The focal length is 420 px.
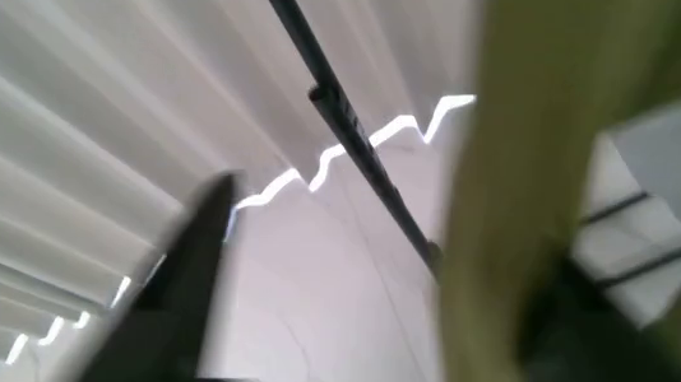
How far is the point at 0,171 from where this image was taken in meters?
0.997

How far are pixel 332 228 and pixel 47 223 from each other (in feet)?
2.774

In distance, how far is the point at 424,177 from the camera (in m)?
1.243

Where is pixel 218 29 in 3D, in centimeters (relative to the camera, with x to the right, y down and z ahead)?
(-29.2, -38.6, 96.3)

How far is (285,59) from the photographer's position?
1.071 meters

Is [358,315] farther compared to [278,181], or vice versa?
[278,181]

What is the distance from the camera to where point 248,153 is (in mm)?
1231

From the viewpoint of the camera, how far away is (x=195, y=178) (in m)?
1.231

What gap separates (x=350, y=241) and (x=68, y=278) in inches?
37.64

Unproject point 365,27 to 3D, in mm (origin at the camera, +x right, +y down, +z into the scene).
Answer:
(64, -430, 1080)

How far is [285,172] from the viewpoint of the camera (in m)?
1.335

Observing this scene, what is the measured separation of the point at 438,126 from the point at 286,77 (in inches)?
20.58

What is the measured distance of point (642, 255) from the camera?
34.98 inches

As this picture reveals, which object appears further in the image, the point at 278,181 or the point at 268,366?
the point at 278,181

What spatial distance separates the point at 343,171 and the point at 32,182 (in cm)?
91.2

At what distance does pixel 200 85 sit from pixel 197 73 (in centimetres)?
3.7

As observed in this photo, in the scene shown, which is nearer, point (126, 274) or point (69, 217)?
point (69, 217)

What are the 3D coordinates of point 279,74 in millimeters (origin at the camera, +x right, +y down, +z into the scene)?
(-164, -314, 1097)

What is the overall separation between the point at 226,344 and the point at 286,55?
0.842 m

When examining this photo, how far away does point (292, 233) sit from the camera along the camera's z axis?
133.5cm

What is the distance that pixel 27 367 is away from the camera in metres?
1.399
